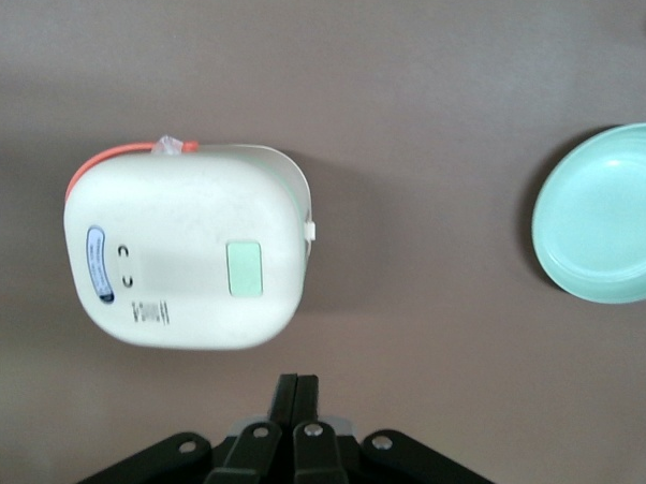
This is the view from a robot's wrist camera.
Operator: Along the viewing direction, how far away is the green button near (243,269) in centimeters? A rough figure will do.
Robot: 31 cm.
Operator: camera to the point at (465,406) distance pls
I need it in centimeters. A rough figure will do.
Robot: 55 cm.
Operator: Next: the point at (466,129) or the point at (260,254), which is closer to the camera?
Robot: The point at (260,254).
Operator: From where this photo was taken, how far away is the point at (466,18) in centimeters? A rough figure will do.
Robot: 41 cm.
Operator: Guess how far the point at (634,62) is from the lens. I need it in centimeters. A rough figure will do.
Robot: 41 cm.
